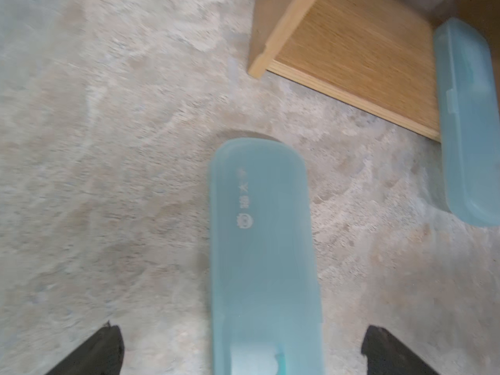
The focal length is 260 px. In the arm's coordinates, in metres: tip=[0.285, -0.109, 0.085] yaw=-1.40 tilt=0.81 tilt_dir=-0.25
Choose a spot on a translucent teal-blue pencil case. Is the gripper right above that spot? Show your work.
Translucent teal-blue pencil case: pixel (263, 266)
Where the gripper would land: (196, 303)
Offset right in the image ≈ 0.046 m
Offset up in the image ≈ 0.019 m
Image right, in the arm's axes = (cos(yaw), sin(yaw)) = (cos(-1.40), sin(-1.40)) = (0.170, -0.985)
Image up, in the arm's axes = (-sin(yaw), cos(yaw)) = (0.985, 0.170)
Move = offset right * image right + offset up * image up = 0.046 * (0.170, -0.985) + 0.019 * (0.985, 0.170) = (0.027, -0.042) m
New position = tip + move = (0.285, -0.109) + (0.027, -0.042) = (0.312, -0.151) m
Distance to move = sqrt(0.027^2 + (-0.042)^2) = 0.050 m
Lined up (within 0.02 m)? 0.050 >= 0.02, so no
